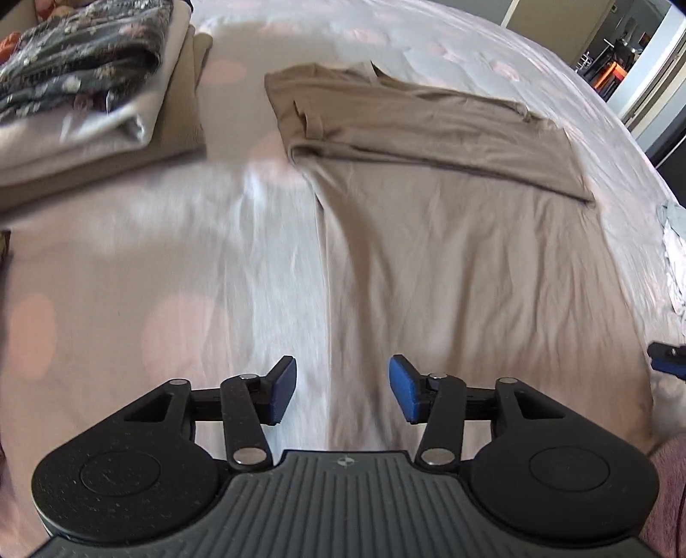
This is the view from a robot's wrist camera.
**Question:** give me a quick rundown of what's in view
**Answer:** A brown piece of clothing is laid out, partly folded over, on a pale surface with faint pinkish spots. A stack of folded fabric sits at the upper left, with a dark patterned piece on top. The black gripper with blue finger pads is at the bottom, and part of another one pokes in at the right edge.

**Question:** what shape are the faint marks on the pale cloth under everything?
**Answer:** They're roundish spots.

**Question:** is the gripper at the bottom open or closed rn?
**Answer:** It's open, with a clear gap between the two fingers.

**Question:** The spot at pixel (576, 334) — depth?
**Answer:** about 25.3 centimetres

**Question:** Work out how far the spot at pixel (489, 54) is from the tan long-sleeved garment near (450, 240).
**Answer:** about 59.6 centimetres

